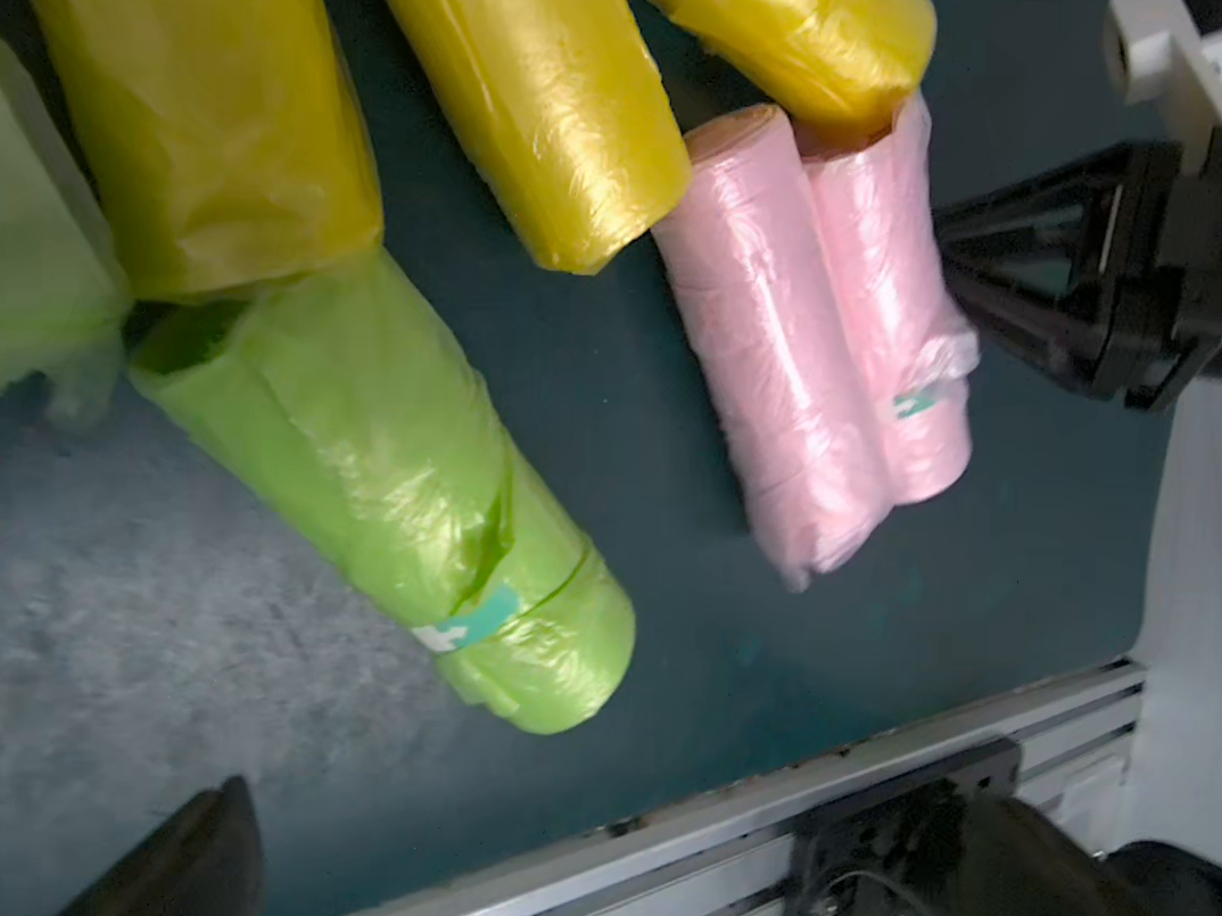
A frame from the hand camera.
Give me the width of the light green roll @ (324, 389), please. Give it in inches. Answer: About 2 in.
